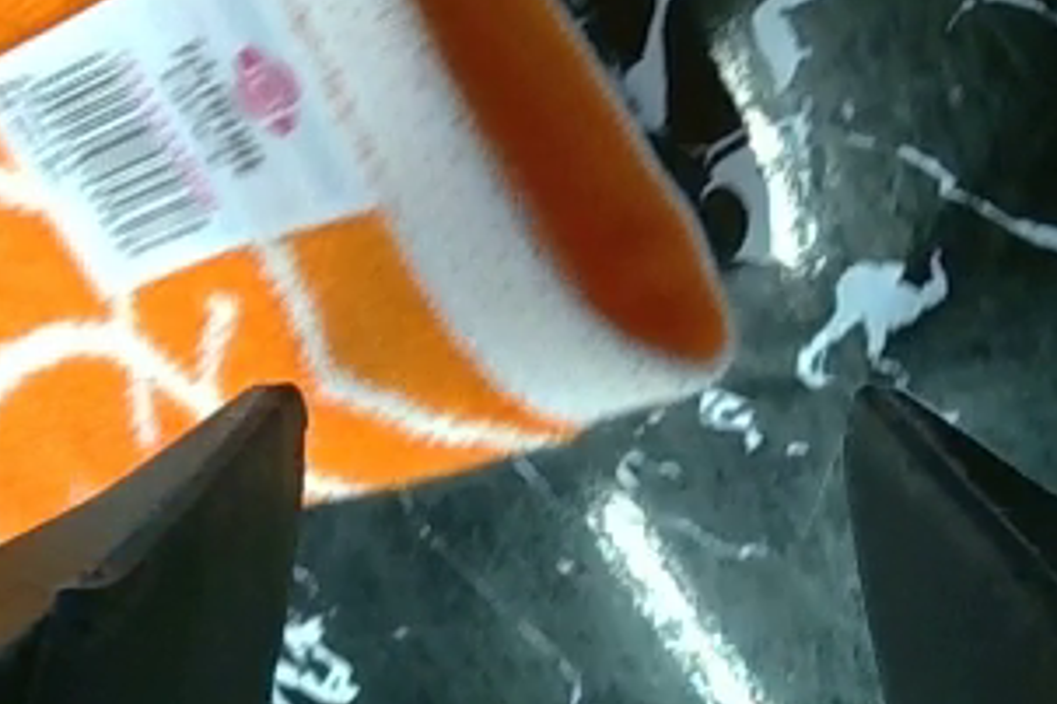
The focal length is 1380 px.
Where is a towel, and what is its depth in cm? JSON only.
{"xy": [1, 50], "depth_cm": 15.3}
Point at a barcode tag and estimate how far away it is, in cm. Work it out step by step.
Pixel: (173, 127)
Endpoints: (102, 4), (235, 246)
Size in pixels = √((235 - 102)² + (246 - 4)²) = 276 px
Physical size ≈ 3.0 cm
Distance from the camera = focal length · physical size / size in pixels = 1380 · 3.0 / 276 = 15.0 cm
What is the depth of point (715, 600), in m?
0.189
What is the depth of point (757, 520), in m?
0.176
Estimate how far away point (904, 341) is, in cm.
15.1
